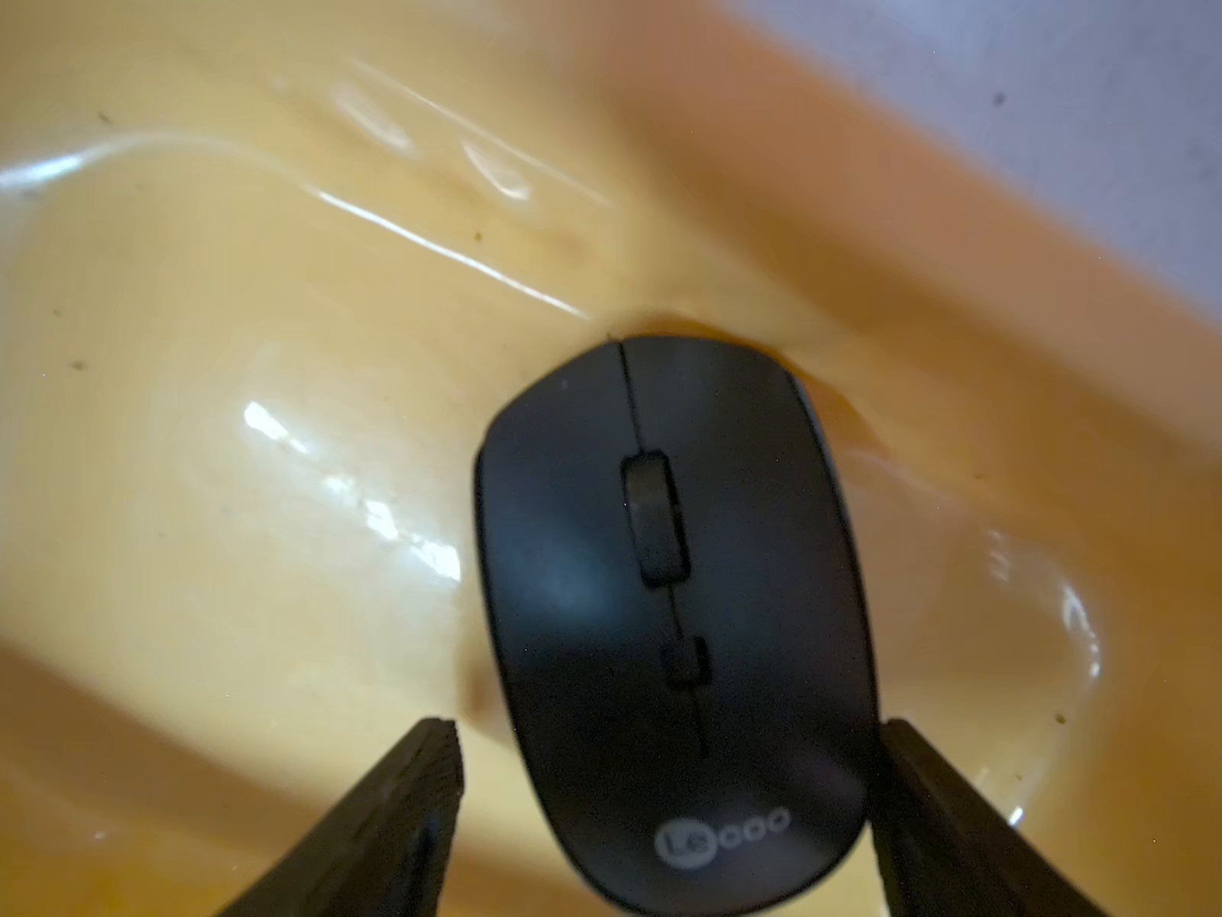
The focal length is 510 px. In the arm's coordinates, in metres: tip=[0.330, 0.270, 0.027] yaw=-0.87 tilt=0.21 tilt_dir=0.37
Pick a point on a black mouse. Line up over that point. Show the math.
Black mouse: at (674, 590)
Where the gripper would land: (684, 751)
Gap right in the picture ≈ -0.002 m
Gap up in the picture ≈ 0.035 m
Picture right, in the arm's axes = (cos(yaw), sin(yaw)) = (cos(-0.87), sin(-0.87)) = (0.645, -0.764)
Picture up, in the arm's axes = (-sin(yaw), cos(yaw)) = (0.764, 0.645)
Move = gap right · picture right + gap up · picture up = -0.002 · (0.645, -0.764) + 0.035 · (0.764, 0.645) = (0.025, 0.024) m
New position = tip + move = (0.330, 0.270) + (0.025, 0.024) = (0.355, 0.294) m
Length of the move = √(0.025² + 0.024²) = 0.035 m
Lined up before the move (within 0.02 m)? 0.035 ≥ 0.02, so no
